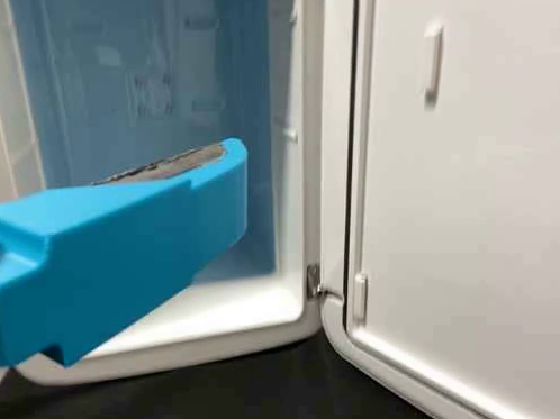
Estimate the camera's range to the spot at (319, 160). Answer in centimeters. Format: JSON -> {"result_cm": 38.2}
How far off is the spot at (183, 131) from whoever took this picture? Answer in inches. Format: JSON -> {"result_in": 21.9}
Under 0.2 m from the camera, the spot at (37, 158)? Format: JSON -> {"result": false}
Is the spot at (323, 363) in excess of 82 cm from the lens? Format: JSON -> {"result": false}
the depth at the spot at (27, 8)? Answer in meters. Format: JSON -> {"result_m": 0.463}
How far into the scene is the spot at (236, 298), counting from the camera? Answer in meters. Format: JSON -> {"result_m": 0.465}
